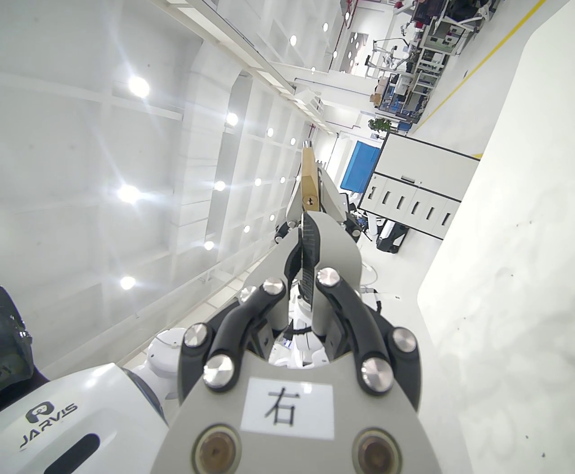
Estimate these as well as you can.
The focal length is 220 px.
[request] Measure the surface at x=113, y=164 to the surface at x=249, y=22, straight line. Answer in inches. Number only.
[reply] 139.1
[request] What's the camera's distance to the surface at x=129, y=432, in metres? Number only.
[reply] 0.298
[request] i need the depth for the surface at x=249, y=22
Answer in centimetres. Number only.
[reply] 382.3
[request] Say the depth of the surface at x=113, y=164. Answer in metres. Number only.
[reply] 2.852
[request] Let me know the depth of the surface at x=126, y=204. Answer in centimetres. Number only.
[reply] 327.6
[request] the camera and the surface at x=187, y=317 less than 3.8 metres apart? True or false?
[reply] False.
